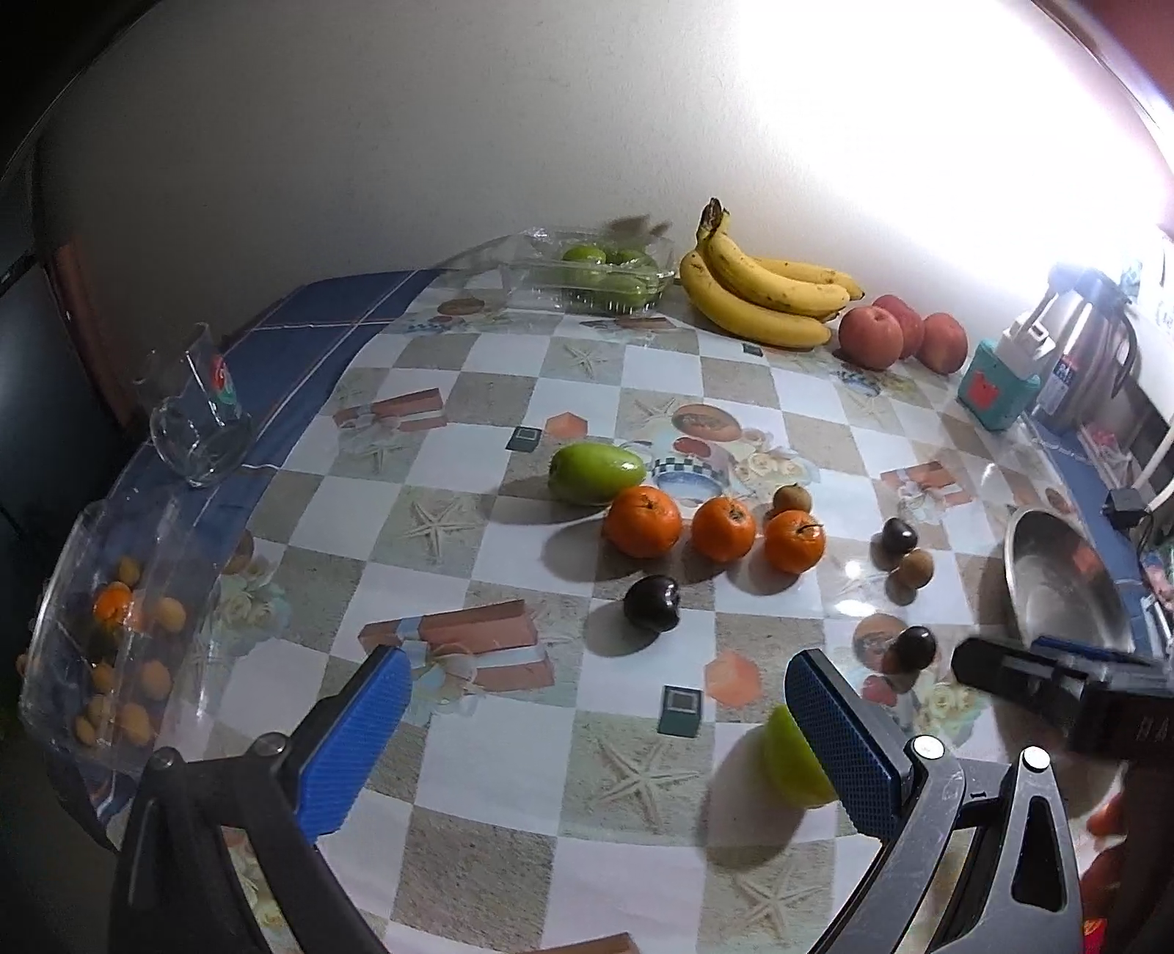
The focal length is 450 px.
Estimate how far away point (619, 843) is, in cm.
15.9
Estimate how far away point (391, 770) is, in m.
0.17
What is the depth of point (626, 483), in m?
0.26
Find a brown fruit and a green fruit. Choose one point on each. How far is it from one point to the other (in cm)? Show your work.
Brown fruit: pixel (915, 571), depth ≈ 23.1 cm
Green fruit: pixel (588, 475), depth ≈ 25.0 cm
Difference in the image plane ≈ 21.3 cm
Depth difference = 25.0 - 23.1 = 1.9 cm
Total distance = sqrt(difference in the image plane^2 + depth difference^2) = sqrt(21.3^2 + 1.9^2) = 21.4 cm
